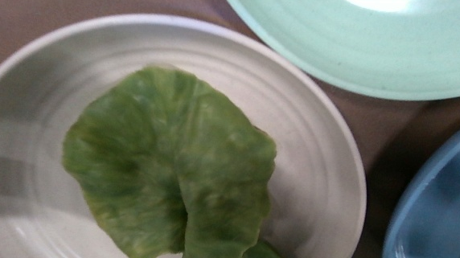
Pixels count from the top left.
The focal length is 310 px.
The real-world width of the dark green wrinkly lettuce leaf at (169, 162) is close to 10.0 cm.
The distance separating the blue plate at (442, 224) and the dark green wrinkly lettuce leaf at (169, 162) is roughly 16.2 cm.
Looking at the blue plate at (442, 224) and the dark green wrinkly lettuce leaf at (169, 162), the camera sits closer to the dark green wrinkly lettuce leaf.
